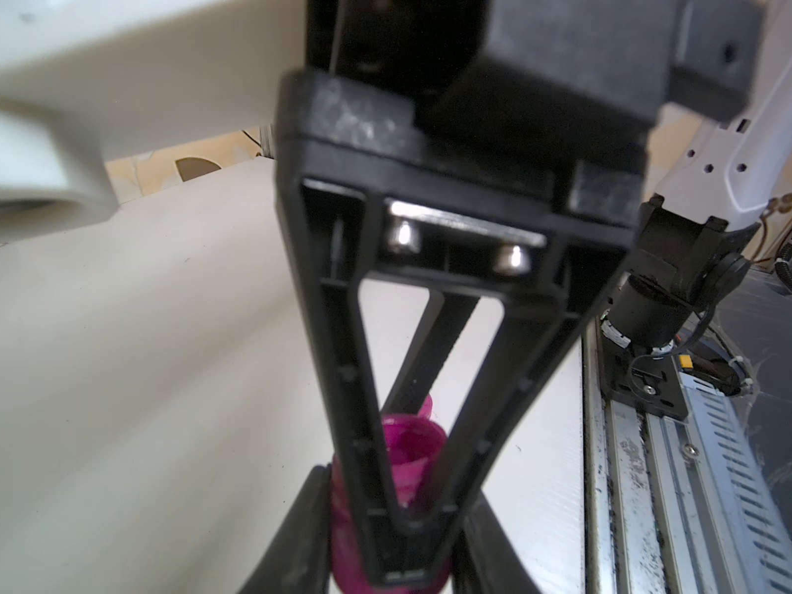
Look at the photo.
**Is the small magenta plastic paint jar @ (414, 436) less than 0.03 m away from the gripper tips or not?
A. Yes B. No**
A

